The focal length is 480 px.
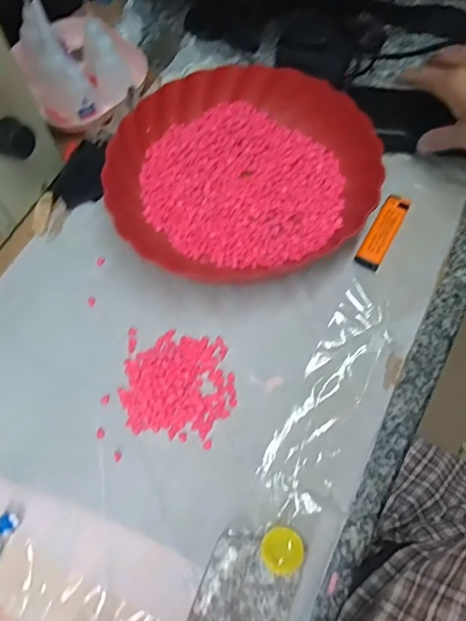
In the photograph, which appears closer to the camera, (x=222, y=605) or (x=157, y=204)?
(x=222, y=605)

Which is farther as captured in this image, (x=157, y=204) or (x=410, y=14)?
(x=410, y=14)

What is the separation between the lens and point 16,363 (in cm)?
41.2

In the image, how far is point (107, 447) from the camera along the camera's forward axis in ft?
1.230

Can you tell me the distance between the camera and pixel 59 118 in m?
0.515

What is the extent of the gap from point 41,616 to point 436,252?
441mm

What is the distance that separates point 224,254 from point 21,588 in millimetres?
305

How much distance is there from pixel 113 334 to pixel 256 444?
0.157 metres

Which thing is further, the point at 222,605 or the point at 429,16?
the point at 429,16

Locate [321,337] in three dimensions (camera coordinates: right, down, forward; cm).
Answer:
(7.6, 2.3, 41.1)

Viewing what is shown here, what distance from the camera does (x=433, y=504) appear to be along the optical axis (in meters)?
0.436

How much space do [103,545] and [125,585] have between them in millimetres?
32

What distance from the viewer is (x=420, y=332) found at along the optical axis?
421mm

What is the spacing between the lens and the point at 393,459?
0.377 m

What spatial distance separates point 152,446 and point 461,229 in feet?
1.163

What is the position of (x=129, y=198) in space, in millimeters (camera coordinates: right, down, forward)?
(-98, -106, 456)

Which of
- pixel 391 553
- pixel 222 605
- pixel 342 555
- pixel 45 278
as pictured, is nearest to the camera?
pixel 222 605

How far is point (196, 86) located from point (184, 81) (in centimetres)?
1.3

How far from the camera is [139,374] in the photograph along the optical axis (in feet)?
1.304

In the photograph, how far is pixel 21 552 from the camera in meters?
0.344

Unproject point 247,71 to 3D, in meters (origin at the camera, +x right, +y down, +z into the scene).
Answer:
(0.015, -0.242, 0.491)

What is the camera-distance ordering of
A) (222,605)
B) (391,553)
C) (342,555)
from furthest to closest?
(391,553) → (342,555) → (222,605)

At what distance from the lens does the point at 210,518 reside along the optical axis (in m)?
0.355
